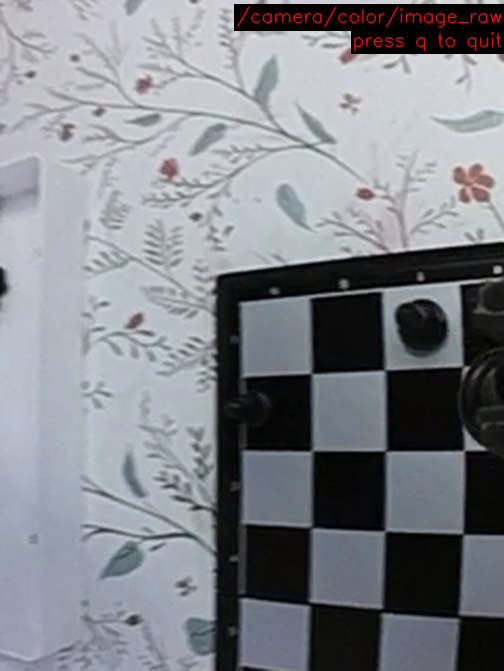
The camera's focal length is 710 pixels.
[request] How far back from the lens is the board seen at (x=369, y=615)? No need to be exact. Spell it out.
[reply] Two hundred sixty-nine millimetres
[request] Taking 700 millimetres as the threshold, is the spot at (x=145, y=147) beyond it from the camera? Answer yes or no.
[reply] No
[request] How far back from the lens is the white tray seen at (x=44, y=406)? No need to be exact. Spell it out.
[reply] Three hundred forty-five millimetres
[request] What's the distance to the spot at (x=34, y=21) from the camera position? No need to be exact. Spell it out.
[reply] Four hundred twenty-one millimetres
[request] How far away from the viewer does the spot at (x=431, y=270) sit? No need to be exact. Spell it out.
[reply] Two hundred seventy-five millimetres
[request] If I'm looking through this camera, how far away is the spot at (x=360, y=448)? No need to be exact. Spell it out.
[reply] Two hundred seventy-nine millimetres
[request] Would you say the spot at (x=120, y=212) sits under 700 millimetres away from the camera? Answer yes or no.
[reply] Yes
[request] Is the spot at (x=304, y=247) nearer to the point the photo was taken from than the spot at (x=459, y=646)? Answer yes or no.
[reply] No
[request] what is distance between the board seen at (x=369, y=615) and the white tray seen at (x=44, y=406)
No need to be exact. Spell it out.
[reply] One hundred eighty-six millimetres
